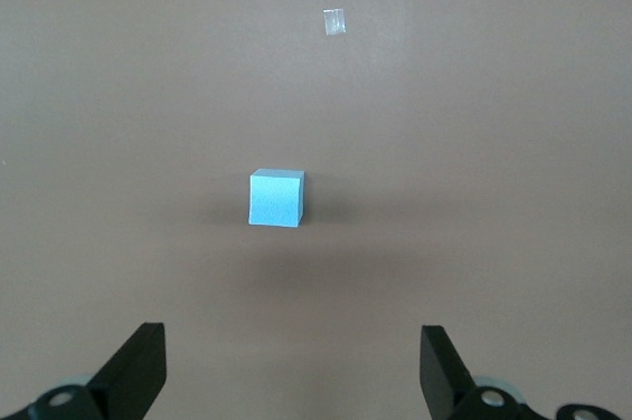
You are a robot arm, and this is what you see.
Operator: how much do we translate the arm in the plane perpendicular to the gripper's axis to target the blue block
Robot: Left by 1.8 in / up by 0.4 in
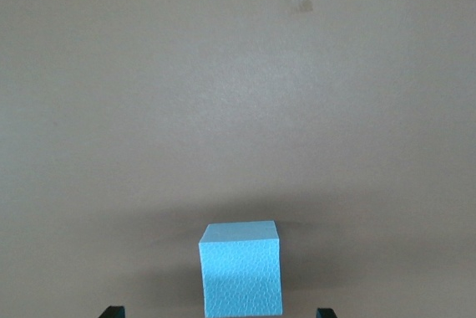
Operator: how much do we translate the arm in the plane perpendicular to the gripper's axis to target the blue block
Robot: Right by 0.4 in / up by 0.5 in
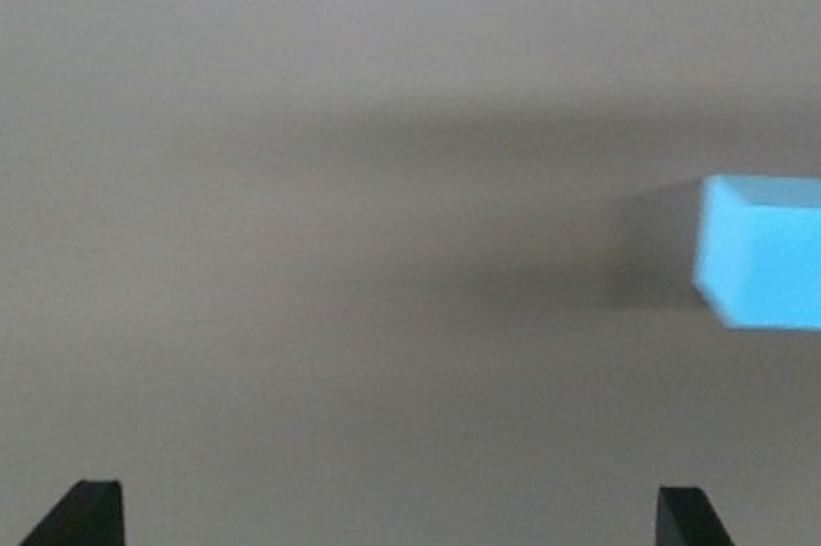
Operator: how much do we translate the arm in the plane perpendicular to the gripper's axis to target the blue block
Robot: Right by 6.4 in / up by 0.1 in
